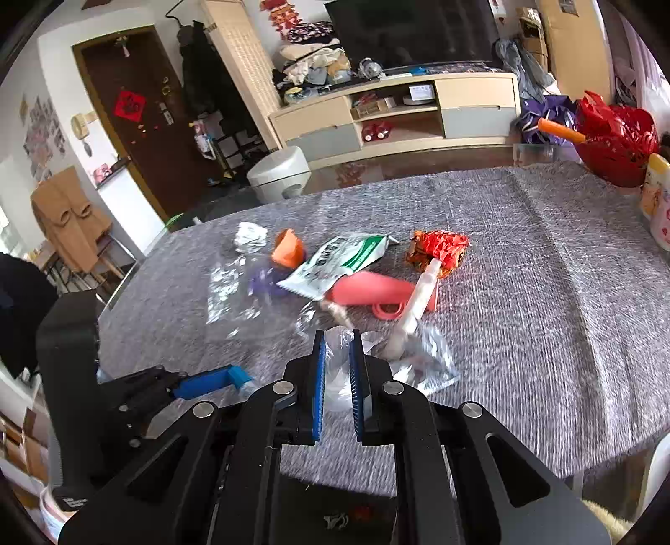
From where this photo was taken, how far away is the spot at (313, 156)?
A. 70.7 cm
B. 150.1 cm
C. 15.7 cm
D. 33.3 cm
B.
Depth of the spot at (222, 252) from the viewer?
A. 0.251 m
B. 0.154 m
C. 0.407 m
C.
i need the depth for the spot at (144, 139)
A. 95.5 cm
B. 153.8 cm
B.
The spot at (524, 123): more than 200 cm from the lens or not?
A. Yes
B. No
B.
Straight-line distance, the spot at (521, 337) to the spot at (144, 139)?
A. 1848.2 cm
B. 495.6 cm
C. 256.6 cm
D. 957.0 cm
C.
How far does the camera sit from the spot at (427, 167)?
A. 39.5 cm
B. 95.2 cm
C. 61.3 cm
A.
